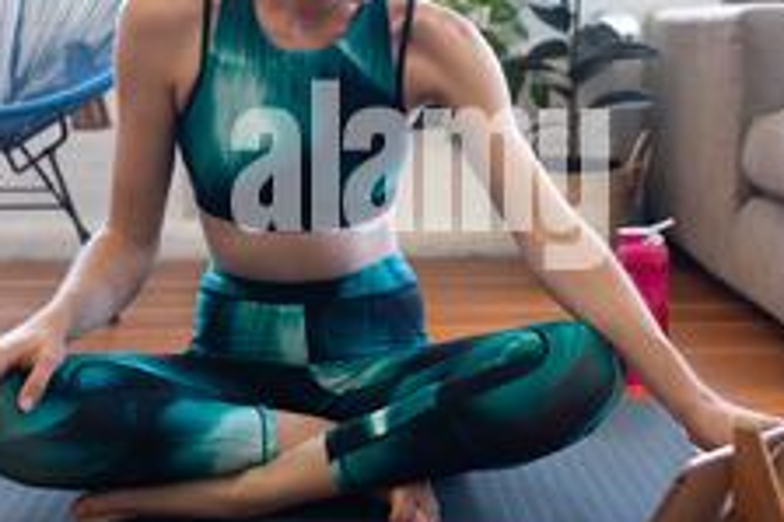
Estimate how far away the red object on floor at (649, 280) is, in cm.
224.0
